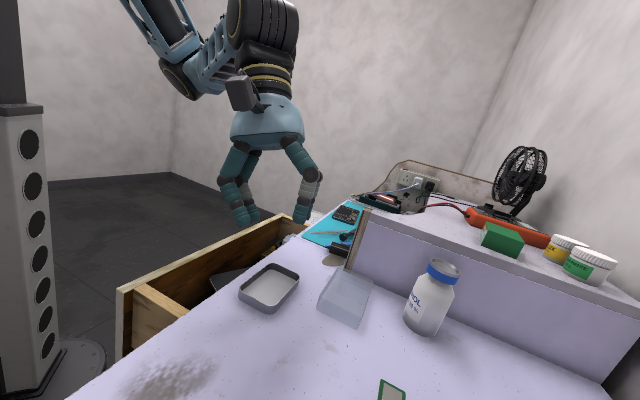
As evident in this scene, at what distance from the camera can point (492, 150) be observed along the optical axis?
1.263 metres

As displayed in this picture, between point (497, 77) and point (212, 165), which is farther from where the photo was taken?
point (212, 165)

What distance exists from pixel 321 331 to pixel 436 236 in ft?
0.759

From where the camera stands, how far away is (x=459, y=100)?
1693mm

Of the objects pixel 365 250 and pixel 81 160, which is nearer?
pixel 365 250

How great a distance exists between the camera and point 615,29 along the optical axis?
0.630 metres

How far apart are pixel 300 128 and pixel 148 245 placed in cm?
176.1

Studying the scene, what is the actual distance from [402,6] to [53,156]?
2880 mm

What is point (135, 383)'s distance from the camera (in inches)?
8.11

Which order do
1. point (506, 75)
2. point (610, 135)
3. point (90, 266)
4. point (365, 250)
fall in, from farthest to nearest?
point (506, 75) → point (90, 266) → point (610, 135) → point (365, 250)

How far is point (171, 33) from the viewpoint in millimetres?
413

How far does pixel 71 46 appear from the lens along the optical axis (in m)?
1.762

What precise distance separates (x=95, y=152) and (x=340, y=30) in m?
2.344

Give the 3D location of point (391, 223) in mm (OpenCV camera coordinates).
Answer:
(123, 40, 410)

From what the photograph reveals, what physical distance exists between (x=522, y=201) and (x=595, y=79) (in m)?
0.389

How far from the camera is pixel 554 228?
0.587m

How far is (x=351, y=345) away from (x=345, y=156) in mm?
1854

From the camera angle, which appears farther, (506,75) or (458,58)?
(458,58)

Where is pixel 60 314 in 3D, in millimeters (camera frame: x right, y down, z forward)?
(-1096, 484, 1009)

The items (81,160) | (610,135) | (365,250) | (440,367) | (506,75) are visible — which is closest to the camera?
(440,367)

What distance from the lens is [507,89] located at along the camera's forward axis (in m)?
1.391

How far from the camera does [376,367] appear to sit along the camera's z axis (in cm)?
28.0

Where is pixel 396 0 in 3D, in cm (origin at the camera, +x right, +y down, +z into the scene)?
(55.1, -143.6, 171.9)
